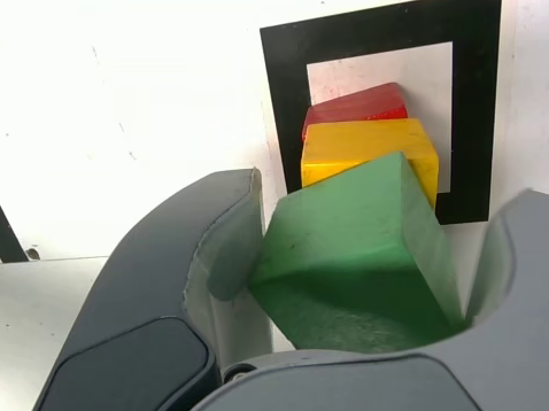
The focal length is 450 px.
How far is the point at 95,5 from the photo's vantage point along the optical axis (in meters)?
0.199

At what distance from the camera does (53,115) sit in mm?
226

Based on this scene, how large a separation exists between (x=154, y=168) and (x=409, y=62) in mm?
133

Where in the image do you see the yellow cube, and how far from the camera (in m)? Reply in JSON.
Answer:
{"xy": [364, 153], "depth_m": 0.138}

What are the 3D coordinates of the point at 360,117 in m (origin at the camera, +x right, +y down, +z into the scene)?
(0.032, -0.033, 0.172)

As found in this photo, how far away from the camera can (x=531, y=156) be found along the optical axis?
20.8 cm

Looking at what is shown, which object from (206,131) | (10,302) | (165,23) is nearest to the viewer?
(165,23)

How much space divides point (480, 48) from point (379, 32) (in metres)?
0.042

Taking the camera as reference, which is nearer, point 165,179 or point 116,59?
point 116,59

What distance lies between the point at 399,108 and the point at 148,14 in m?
0.117

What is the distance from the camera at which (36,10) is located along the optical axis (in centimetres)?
20.3

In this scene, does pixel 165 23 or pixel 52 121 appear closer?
pixel 165 23

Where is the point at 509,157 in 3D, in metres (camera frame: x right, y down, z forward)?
(0.108, -0.022, 0.210)

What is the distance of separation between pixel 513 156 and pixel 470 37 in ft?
0.194

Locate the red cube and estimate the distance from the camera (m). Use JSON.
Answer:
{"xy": [353, 107], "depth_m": 0.185}

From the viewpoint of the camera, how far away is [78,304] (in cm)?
28.7

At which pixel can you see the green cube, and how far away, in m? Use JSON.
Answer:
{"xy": [360, 262], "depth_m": 0.104}

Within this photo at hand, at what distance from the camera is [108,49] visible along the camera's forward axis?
20.8 centimetres

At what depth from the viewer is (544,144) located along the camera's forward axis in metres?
0.205

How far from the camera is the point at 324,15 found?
0.191 metres
